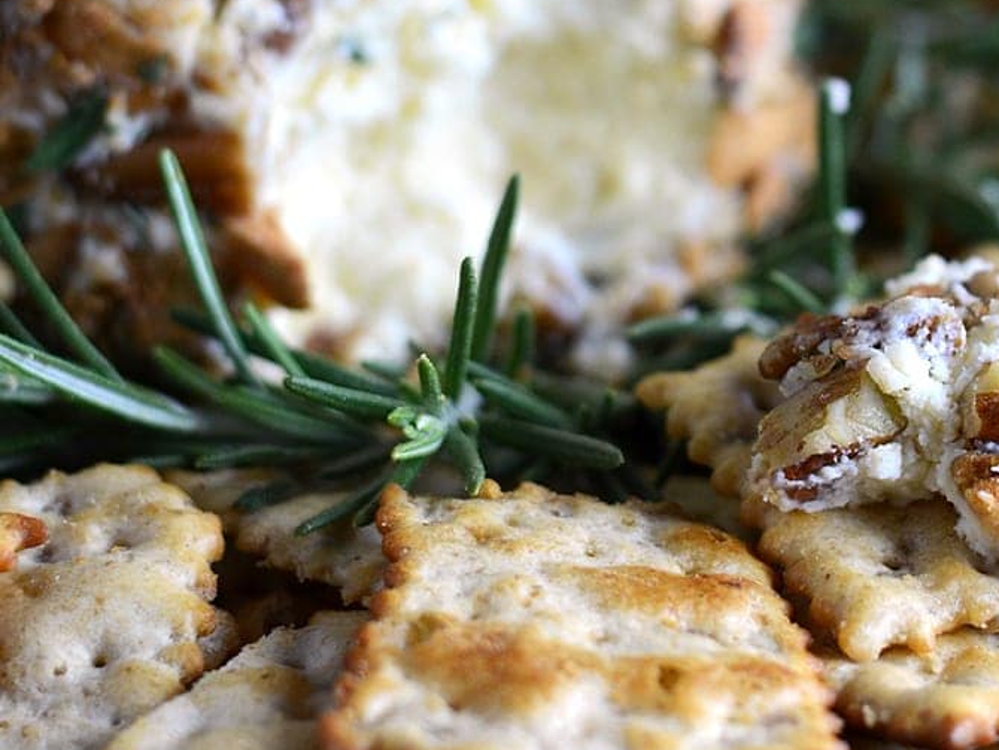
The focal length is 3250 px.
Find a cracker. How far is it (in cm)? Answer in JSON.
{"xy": [923, 541], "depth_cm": 31.3}
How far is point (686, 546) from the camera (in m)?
0.313
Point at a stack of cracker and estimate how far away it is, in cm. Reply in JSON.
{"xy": [957, 497], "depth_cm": 30.9}
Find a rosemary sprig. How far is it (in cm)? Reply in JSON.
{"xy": [969, 79], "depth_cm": 41.7}
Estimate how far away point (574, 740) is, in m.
0.283
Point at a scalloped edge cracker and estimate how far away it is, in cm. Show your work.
Pixel: (579, 659)
Edges: (367, 626), (826, 695)
Apparent span = √((826 − 367)² + (695 − 626)²) = 464 px
Physical span ≈ 4.1 cm
Distance from the camera = focal length × physical span / apparent span = 3250 × 4.1 / 464 = 28.7 cm
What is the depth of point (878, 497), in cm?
31.5
